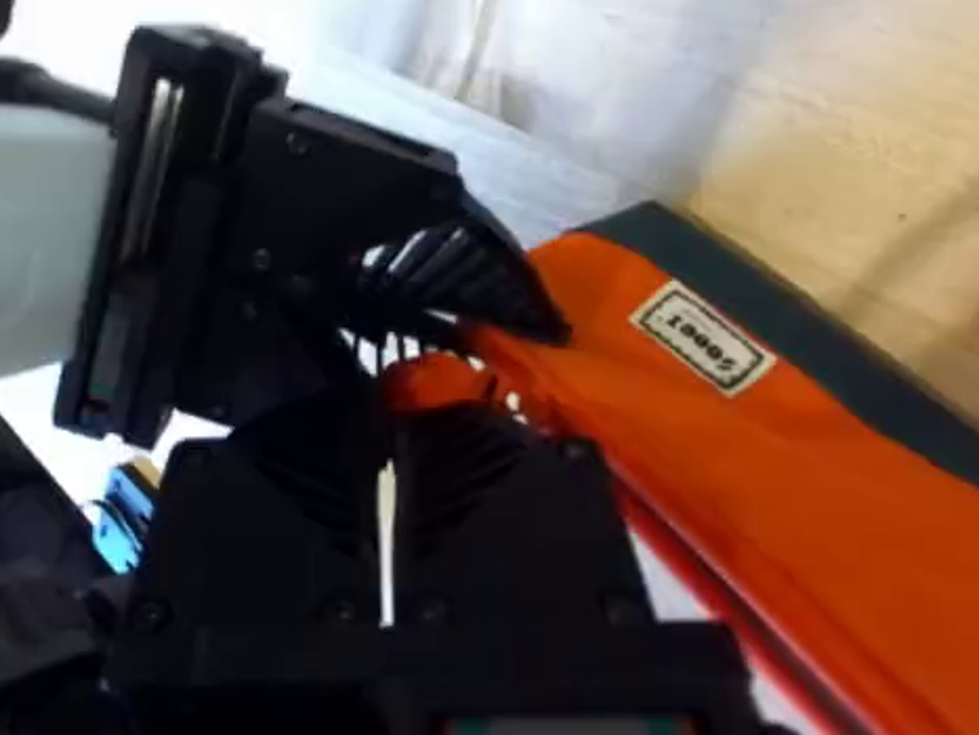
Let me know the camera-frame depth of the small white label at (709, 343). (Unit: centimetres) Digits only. 22.0
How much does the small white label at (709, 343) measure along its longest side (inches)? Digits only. 1.4
